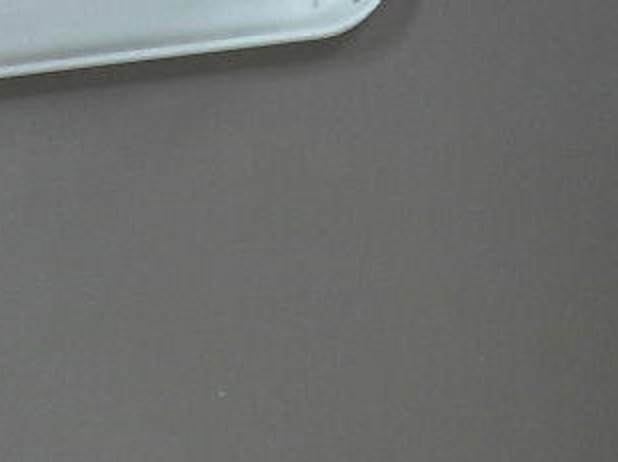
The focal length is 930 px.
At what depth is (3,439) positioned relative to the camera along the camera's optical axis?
0.381 metres

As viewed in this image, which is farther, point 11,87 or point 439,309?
point 11,87

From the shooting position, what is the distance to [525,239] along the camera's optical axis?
37.1cm

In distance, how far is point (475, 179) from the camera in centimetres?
37.6

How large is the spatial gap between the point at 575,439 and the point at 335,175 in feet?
0.466

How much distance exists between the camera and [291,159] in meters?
0.383

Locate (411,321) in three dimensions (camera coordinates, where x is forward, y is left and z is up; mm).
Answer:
(372, -41, -36)

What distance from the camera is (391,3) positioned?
1.266 ft

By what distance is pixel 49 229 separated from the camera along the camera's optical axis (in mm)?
389

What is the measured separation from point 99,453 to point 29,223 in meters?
0.100

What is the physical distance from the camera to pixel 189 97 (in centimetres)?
39.0

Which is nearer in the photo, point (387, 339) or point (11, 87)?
point (387, 339)

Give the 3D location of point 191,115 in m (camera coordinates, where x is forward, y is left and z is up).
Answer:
(0.389, 0.049, 0.047)

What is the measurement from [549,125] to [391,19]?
0.252 feet

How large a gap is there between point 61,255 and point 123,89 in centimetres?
7.4

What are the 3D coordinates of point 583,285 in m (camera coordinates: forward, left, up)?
(0.367, -0.108, -0.021)

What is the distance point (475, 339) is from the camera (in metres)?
0.369

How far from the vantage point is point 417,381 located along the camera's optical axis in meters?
0.369

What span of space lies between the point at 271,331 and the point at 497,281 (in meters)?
0.093

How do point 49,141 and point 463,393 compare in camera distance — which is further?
point 49,141

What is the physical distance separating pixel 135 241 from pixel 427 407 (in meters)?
0.137
